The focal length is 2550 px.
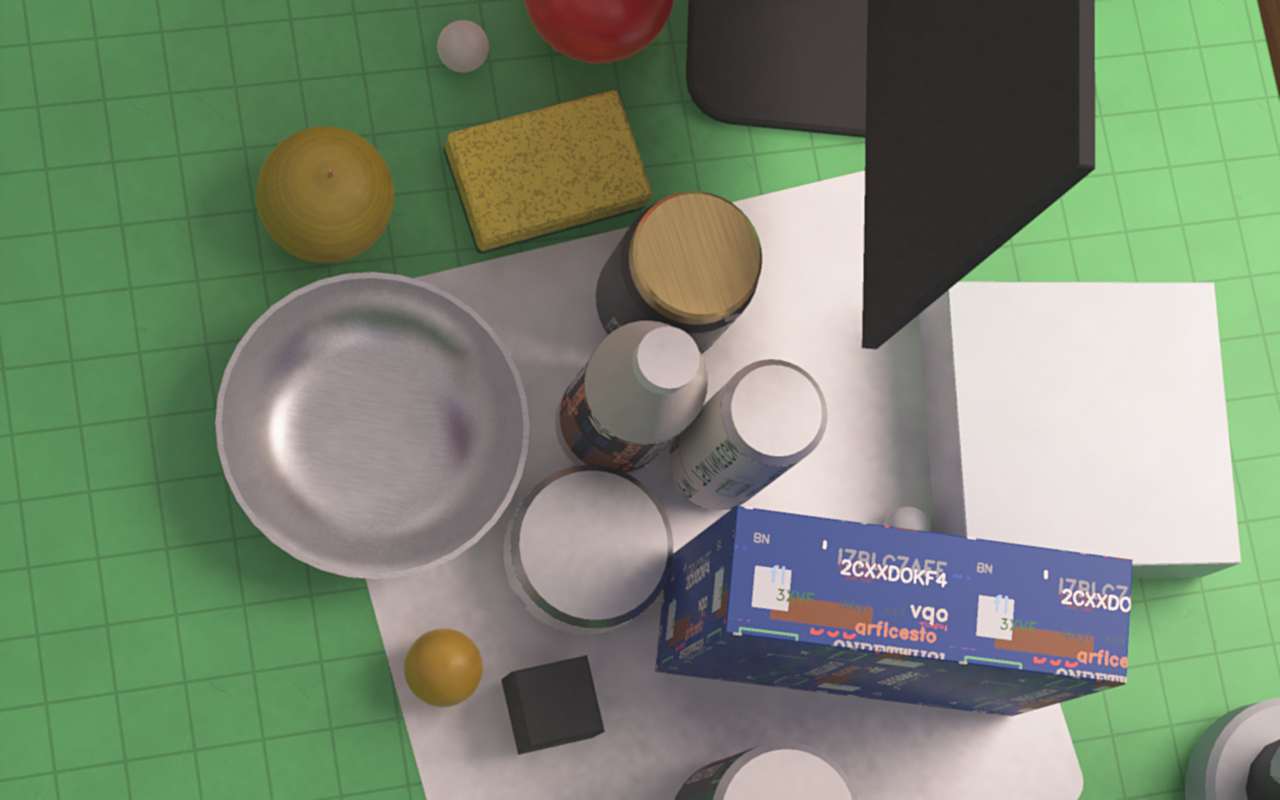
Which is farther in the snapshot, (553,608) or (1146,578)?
(1146,578)

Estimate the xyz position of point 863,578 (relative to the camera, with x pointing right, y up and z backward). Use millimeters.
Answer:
(104, -83, -1190)

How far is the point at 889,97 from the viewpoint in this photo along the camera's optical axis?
1289 millimetres

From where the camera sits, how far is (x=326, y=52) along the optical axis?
1.367 metres

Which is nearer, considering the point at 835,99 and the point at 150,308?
the point at 150,308

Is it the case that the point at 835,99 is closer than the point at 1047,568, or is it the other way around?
the point at 1047,568

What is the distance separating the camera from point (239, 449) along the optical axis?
4.228 feet

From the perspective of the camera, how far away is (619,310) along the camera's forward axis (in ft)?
4.317

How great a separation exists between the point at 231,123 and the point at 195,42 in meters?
0.048

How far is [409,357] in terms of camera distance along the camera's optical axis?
1332 millimetres

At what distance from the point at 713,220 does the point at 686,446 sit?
11.7cm

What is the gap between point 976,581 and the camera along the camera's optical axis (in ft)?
3.938

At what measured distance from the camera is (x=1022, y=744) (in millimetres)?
1359

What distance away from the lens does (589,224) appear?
137.5cm

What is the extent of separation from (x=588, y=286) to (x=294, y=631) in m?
0.242

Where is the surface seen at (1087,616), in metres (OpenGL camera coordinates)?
(0.212, -0.103, -1.207)

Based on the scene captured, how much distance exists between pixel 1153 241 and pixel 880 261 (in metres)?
0.230

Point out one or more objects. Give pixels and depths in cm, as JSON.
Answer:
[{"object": "block", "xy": [552, 704], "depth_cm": 127.5}, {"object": "box", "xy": [893, 614], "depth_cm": 118.9}]
